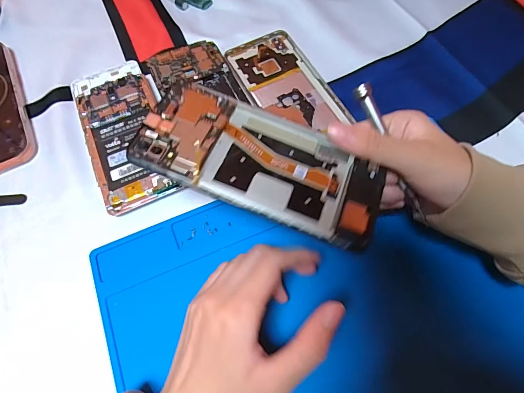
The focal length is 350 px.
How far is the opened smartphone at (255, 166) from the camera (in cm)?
21.4
